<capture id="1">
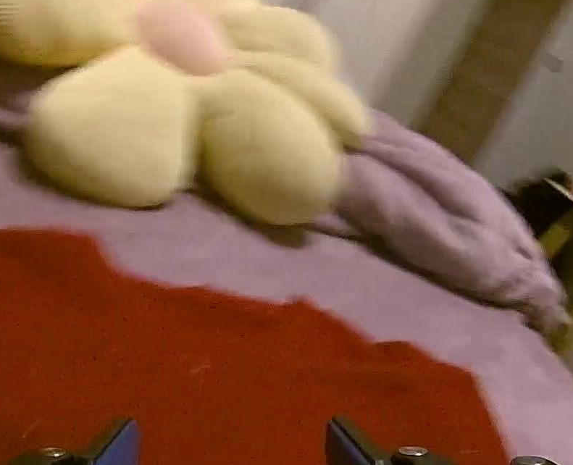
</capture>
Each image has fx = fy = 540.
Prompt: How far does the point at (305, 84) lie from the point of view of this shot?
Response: 25.2 inches

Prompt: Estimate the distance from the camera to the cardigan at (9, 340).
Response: 9.7 inches

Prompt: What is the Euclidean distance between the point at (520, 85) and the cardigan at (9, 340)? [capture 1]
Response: 132.9 inches

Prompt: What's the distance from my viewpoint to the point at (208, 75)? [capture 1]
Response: 23.5 inches

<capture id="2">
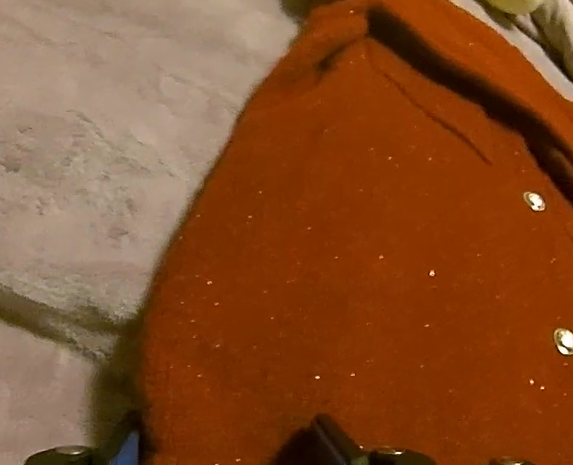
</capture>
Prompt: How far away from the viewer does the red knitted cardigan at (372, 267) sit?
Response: 8.6 inches

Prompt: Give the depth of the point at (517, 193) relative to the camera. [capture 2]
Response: 13.7 inches

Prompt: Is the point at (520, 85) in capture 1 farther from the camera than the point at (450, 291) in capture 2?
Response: yes

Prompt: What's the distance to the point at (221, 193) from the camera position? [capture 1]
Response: 22.5 inches

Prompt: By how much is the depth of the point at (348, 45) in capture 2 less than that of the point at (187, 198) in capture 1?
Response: 10.1 inches

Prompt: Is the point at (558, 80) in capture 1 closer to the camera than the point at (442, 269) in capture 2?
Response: no

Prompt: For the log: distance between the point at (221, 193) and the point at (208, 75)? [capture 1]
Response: 5.6 inches

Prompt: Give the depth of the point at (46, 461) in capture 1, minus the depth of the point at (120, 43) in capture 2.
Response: -5.5 inches

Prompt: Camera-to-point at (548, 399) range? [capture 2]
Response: 9.7 inches

